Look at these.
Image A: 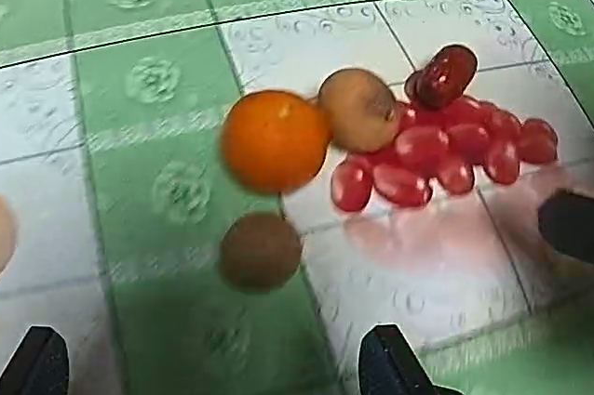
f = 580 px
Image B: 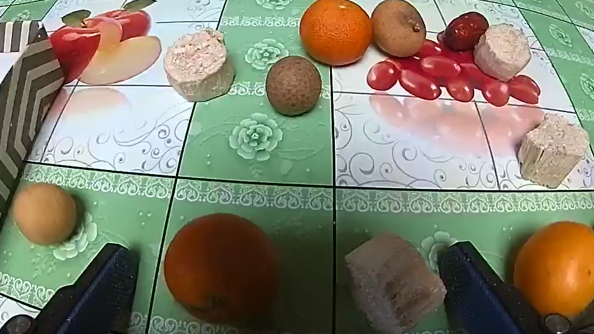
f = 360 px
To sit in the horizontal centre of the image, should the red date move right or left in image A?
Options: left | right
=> left
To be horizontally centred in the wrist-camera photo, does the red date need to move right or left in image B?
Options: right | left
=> left
